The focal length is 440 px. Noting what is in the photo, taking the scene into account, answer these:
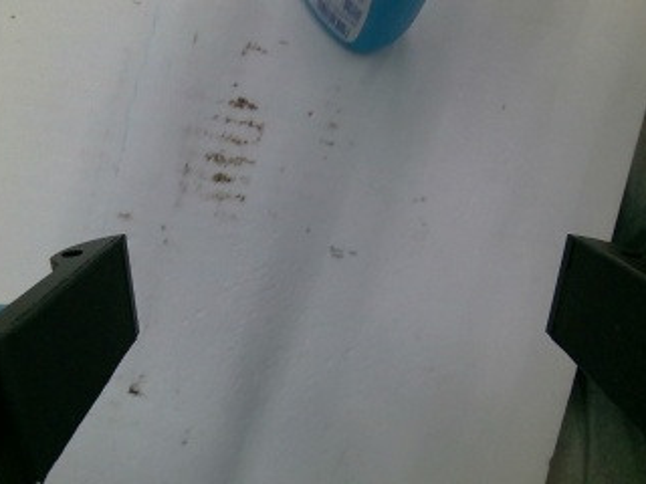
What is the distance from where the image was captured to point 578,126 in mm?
274

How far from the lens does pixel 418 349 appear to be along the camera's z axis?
0.883 ft

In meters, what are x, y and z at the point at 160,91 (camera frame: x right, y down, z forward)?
(-0.095, -0.088, 0.252)

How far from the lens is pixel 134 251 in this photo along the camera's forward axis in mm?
253

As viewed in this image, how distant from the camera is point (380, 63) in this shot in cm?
26.2

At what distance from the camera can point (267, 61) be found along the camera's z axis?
0.842 ft

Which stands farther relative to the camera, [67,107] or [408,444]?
[408,444]

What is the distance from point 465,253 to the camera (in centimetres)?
27.0

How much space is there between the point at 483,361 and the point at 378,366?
0.214 feet

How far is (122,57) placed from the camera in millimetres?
250

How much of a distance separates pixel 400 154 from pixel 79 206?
0.19 meters

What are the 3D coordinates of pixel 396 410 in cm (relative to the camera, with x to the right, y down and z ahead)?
(4.4, 10.3, 26.8)

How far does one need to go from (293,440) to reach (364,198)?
5.98 inches

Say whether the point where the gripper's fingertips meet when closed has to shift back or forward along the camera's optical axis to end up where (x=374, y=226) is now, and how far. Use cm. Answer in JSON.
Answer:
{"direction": "forward", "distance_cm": 15.1}

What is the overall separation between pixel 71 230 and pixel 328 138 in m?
0.16

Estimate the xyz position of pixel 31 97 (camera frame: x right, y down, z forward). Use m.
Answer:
(-0.170, -0.084, 0.246)

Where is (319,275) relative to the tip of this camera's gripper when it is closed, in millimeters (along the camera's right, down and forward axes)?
(-7, 12, 149)

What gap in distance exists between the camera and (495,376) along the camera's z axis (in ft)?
0.90

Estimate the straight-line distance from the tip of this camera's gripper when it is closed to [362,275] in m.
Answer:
0.15

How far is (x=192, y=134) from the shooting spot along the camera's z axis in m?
0.25

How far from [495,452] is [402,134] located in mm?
204

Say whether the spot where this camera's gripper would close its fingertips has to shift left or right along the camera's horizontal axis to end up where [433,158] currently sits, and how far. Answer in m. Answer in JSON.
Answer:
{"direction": "right", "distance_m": 0.061}

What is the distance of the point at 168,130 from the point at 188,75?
0.03 metres

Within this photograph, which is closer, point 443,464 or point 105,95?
point 105,95
